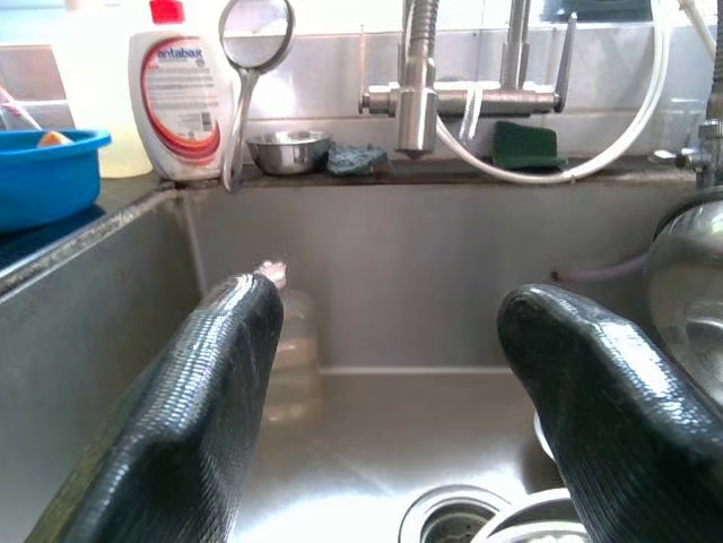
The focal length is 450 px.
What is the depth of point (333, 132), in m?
0.475
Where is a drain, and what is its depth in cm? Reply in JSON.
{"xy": [450, 514], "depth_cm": 36.6}
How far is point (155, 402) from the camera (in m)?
0.057
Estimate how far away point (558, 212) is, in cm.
44.4
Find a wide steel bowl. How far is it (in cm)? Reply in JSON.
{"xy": [282, 153], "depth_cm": 43.2}
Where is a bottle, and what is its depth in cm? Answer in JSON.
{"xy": [179, 74], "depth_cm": 40.4}
